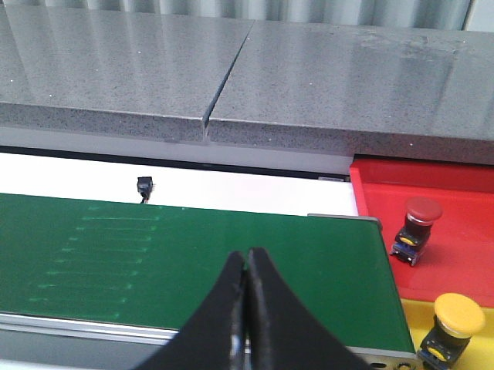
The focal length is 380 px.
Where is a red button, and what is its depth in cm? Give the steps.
Position in the image: (426, 210)
Edges: (407, 209), (441, 209)
Size in the image = 441 - 407 = 34 px
True size ~ 3.6 cm
Depth = focal length * true size / size in the image = 380 * 3.6 / 34 = 40.2 cm
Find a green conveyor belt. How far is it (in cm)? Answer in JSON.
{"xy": [86, 260], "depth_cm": 35.6}
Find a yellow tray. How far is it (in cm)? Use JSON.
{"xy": [477, 358], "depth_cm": 35.8}
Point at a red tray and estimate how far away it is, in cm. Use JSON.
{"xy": [457, 261], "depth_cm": 45.6}
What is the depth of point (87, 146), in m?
0.608
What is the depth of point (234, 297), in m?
0.085
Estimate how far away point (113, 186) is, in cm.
56.6
